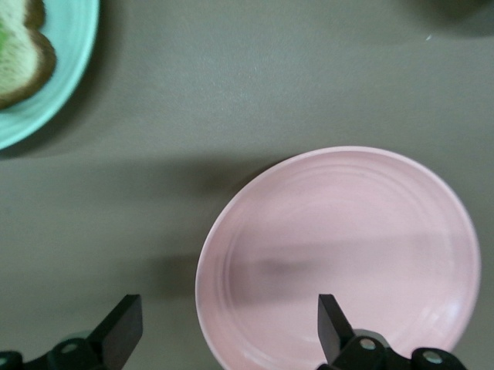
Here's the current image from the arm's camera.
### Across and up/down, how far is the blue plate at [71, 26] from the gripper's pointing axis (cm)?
left: 9.6cm, then up: 15.7cm

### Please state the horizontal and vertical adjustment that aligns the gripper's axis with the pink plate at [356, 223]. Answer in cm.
right: 8.9cm, then up: 3.1cm

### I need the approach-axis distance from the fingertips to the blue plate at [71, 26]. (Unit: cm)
approximately 2.7cm

